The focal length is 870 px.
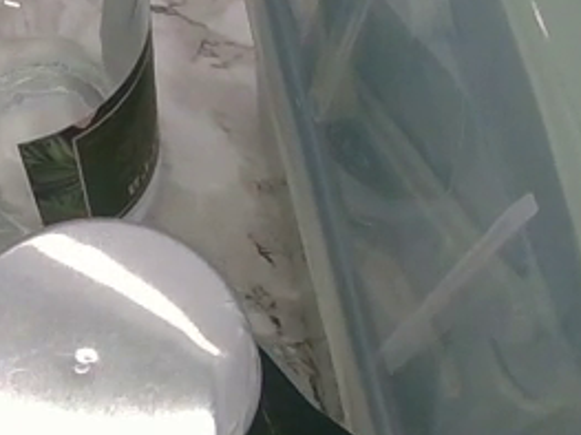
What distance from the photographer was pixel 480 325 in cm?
16.6

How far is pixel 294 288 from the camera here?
34.8cm

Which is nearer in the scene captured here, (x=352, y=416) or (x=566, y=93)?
(x=566, y=93)

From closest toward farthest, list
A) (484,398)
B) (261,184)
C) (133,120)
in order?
(484,398)
(133,120)
(261,184)

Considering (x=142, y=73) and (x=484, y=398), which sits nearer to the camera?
(x=484, y=398)

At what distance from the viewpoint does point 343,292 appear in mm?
227

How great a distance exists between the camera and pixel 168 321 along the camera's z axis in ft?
0.330

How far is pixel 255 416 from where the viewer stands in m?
0.103

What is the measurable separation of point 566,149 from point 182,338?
7.3cm

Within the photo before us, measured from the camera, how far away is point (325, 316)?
23.2 cm

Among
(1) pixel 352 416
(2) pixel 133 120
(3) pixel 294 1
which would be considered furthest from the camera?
(2) pixel 133 120

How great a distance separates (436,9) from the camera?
0.173 m

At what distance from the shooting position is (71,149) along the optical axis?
251 mm

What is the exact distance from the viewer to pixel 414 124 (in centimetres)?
18.5

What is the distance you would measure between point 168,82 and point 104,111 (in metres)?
0.136

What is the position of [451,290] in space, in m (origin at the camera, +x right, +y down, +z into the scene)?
(0.031, 0.014, 0.175)

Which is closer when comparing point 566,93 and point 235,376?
point 235,376

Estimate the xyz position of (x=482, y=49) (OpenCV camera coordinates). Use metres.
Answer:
(0.033, -0.029, 0.158)

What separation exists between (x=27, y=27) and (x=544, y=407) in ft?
0.516

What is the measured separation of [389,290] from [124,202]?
0.437 feet

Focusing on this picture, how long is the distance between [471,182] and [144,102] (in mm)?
142

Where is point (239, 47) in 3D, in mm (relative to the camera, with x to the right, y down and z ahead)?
(-24, -77, 394)

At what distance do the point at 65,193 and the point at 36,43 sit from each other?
59mm
